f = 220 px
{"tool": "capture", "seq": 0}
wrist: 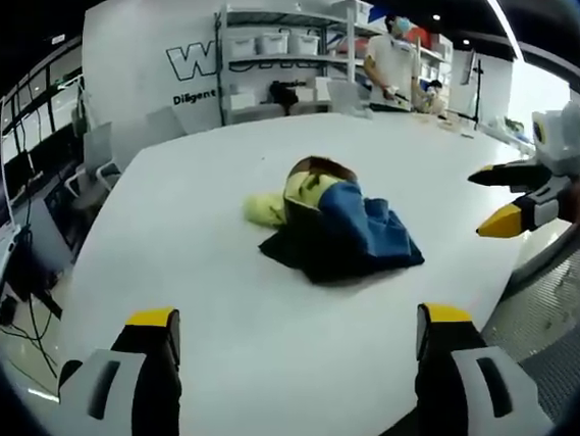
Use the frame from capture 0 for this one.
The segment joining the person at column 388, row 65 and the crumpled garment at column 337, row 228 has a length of 170.5 cm.
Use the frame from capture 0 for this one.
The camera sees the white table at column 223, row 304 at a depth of 22.6 cm.
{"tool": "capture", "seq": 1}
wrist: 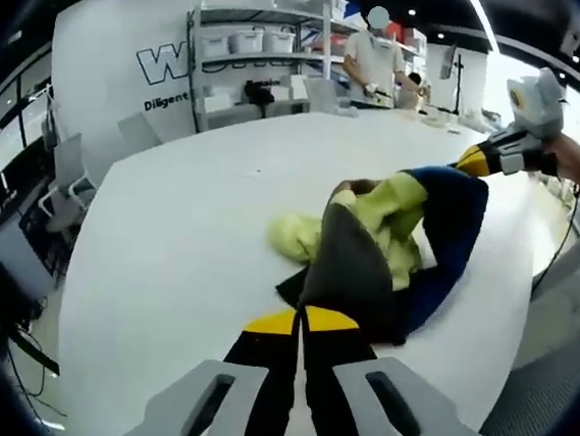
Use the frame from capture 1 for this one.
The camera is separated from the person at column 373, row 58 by 121.9 cm.
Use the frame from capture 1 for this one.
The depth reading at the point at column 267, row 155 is 59.7 cm.
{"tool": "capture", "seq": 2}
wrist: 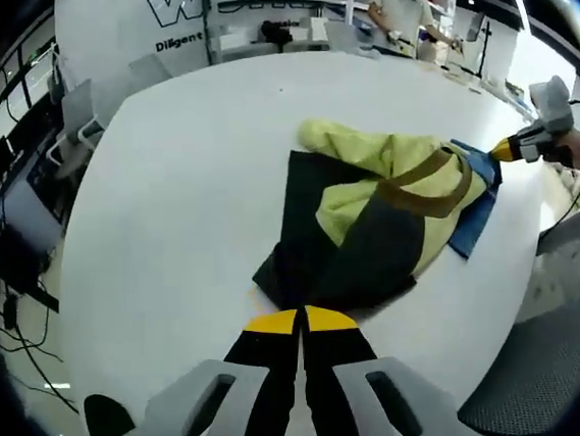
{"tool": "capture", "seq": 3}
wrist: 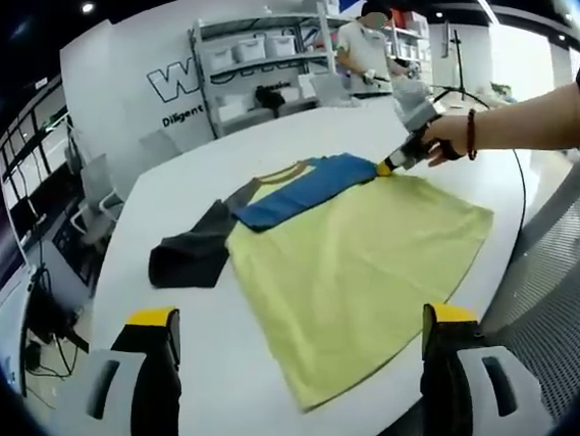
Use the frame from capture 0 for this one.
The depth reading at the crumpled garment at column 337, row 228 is 23.7 cm.
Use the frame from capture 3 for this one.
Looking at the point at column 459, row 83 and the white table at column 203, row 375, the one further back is the point at column 459, row 83.
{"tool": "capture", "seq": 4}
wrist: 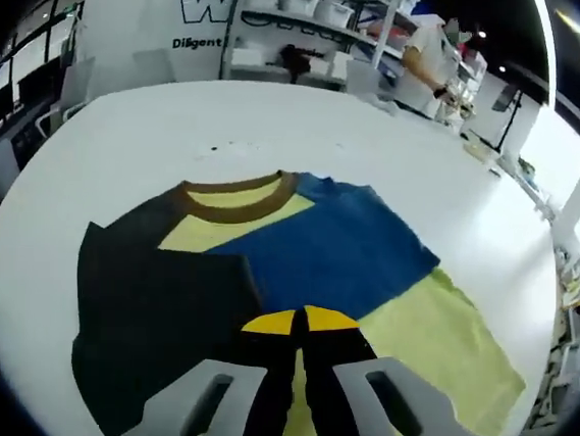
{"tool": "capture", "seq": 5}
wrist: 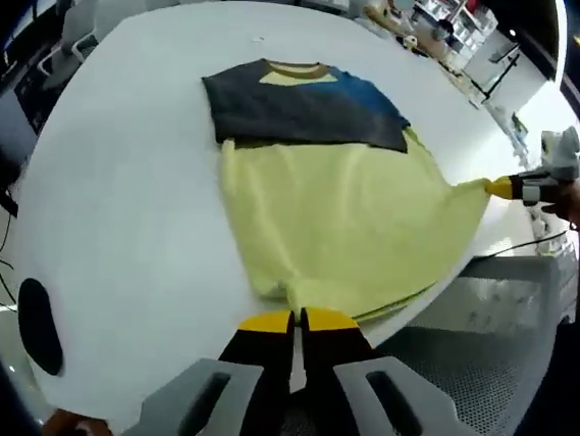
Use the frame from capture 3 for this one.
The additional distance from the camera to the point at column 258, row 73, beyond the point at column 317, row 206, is 200.6 cm.
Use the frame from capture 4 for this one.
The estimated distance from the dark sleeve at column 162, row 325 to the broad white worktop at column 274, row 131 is 35.6 cm.
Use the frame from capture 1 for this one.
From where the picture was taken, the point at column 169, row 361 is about 16.3 cm away.
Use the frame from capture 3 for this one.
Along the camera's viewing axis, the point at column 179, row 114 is 212.4 cm out.
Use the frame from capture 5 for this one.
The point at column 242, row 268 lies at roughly 17.2 cm from the camera.
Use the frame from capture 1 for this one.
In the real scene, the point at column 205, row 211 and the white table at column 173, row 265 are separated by 13.0 cm, point to point.
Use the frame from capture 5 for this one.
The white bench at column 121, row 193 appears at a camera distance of 17.0 cm.
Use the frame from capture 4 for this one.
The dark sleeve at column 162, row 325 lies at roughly 11.7 cm from the camera.
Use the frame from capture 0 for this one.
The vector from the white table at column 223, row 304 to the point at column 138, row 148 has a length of 260.0 cm.
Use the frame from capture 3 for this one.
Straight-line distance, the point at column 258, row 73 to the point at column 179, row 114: 115.2 cm.
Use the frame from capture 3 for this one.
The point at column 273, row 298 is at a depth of 23.8 cm.
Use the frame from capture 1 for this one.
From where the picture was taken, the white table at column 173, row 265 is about 27.4 cm away.
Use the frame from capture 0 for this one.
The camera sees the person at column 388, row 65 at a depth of 123.3 cm.
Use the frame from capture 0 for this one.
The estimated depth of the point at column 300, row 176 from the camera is 27.6 cm.
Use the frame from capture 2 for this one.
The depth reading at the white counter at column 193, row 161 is 28.7 cm.
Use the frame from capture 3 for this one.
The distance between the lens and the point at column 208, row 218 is 39.9 cm.
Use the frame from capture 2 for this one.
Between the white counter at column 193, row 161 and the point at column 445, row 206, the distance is 32.3 cm.
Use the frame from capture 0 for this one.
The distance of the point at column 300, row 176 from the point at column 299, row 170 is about 1.3 cm.
